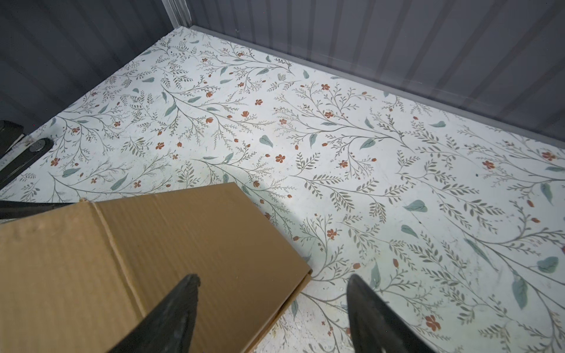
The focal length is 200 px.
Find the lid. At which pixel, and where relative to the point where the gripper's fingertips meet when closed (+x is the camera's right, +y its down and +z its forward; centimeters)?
[183,239], offset (-7.6, 0.5, 7.9)

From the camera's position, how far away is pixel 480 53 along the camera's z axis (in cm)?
32.2

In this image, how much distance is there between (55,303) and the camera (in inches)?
4.49

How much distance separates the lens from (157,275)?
0.140 metres

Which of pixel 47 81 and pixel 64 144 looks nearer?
pixel 64 144

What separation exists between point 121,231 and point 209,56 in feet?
1.601

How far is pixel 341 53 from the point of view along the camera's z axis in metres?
0.447

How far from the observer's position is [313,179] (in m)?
0.325

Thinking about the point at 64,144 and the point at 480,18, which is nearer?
the point at 480,18

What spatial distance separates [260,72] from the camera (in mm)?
466

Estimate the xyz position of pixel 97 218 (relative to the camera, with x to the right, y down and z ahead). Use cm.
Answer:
(-12.9, 3.2, 14.7)

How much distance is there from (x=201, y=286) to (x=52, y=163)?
0.452 m

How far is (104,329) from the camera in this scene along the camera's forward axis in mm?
111

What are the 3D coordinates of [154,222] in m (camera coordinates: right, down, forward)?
(-0.100, 0.041, 0.169)

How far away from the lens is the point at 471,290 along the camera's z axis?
0.784 feet

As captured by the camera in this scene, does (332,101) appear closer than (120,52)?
Yes

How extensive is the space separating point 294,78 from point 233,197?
0.314 m

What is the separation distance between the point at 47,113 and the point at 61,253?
0.547 meters
